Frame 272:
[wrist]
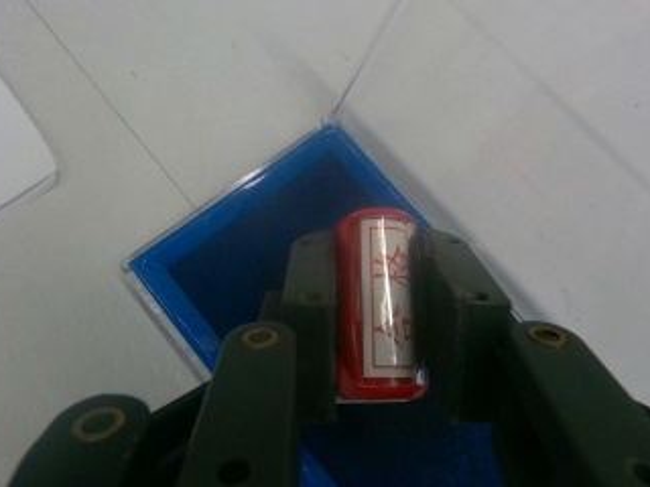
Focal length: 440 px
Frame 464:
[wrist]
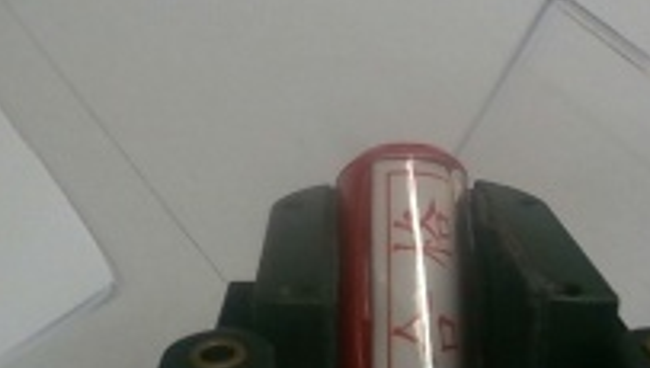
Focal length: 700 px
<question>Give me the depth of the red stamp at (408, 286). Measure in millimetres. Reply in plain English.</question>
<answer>The red stamp at (408, 286) has a depth from the camera of 88 mm.</answer>
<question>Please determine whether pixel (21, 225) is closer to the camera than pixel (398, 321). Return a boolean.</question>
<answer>False</answer>
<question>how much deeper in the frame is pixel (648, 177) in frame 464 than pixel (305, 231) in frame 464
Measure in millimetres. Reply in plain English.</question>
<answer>Along the depth axis, pixel (648, 177) in frame 464 lies beyond pixel (305, 231) in frame 464 by 160 mm.</answer>
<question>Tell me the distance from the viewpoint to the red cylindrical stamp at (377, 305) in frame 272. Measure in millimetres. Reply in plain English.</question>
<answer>From the lens, the red cylindrical stamp at (377, 305) in frame 272 is about 88 mm away.</answer>
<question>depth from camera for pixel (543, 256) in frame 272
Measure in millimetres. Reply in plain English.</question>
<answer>Looking through the camera, pixel (543, 256) in frame 272 is about 165 mm away.</answer>
